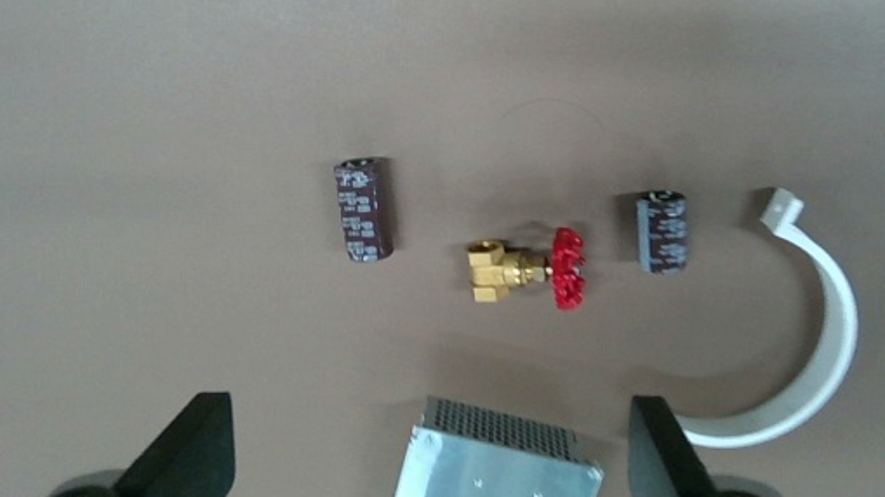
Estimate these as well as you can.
<question>If the dark brown electrolytic capacitor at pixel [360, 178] is struck on the side facing away from the white C-shaped clip, which way does it get knocked from the camera's view, right or left?
a. right b. left</question>
<answer>a. right</answer>
<question>If you read the image row by row starting at the top edge, which of the white C-shaped clip or the dark brown electrolytic capacitor comes up first?
a. the white C-shaped clip b. the dark brown electrolytic capacitor</question>
<answer>b. the dark brown electrolytic capacitor</answer>
<question>If you're looking at the dark brown electrolytic capacitor in the image and want to look at the white C-shaped clip next, which way do you shift your gaze, left or right?
a. right b. left</question>
<answer>a. right</answer>
<question>Starting a slow upward pan at the bottom of the picture, which would a viewer see before the other: the white C-shaped clip or the dark brown electrolytic capacitor?
a. the dark brown electrolytic capacitor b. the white C-shaped clip</question>
<answer>b. the white C-shaped clip</answer>
